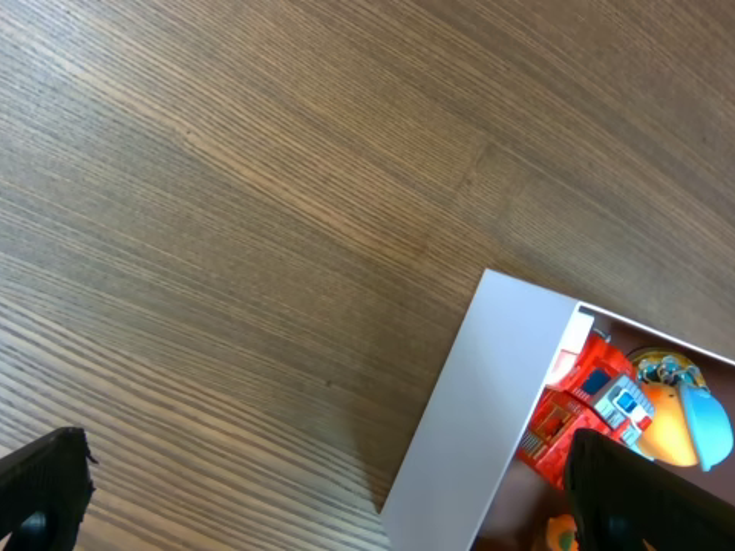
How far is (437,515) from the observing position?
29.0cm

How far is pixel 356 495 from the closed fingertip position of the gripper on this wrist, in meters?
0.270

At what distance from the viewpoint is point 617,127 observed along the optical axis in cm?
34.1

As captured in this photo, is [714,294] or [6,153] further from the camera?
[714,294]

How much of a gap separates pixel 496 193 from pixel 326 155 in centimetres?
11.3

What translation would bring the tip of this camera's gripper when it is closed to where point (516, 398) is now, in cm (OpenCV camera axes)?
(8.4, 3.0, 16.7)

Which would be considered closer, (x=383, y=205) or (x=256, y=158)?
(x=256, y=158)

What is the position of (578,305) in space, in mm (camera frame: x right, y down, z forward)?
(100, 14, 246)

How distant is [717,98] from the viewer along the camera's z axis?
35.8 centimetres

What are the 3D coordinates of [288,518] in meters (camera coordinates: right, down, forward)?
(-0.053, 0.162, 0.328)

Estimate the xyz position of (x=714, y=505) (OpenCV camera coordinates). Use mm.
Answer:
(45, 30, 68)

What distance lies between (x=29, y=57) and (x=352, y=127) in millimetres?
173

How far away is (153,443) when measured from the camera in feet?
0.961

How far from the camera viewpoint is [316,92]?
11.11 inches

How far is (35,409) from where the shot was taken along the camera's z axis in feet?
0.887

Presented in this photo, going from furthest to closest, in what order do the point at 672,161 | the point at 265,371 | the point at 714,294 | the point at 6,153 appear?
the point at 714,294, the point at 672,161, the point at 265,371, the point at 6,153

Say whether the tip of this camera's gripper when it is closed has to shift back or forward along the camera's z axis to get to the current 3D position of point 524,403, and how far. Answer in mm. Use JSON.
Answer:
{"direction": "forward", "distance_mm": 161}

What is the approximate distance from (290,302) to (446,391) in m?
0.116

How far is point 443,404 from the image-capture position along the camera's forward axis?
322mm

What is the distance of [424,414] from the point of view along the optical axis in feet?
1.107

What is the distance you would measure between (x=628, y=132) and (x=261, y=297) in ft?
0.873

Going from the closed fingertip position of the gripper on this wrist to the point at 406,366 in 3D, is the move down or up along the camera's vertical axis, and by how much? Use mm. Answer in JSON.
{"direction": "down", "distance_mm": 26}

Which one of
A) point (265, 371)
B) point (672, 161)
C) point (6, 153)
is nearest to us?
point (6, 153)

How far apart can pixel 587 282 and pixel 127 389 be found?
309 mm

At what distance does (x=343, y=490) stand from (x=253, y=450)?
2.75 inches

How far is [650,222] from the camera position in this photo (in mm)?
362

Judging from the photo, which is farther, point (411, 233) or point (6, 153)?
point (411, 233)
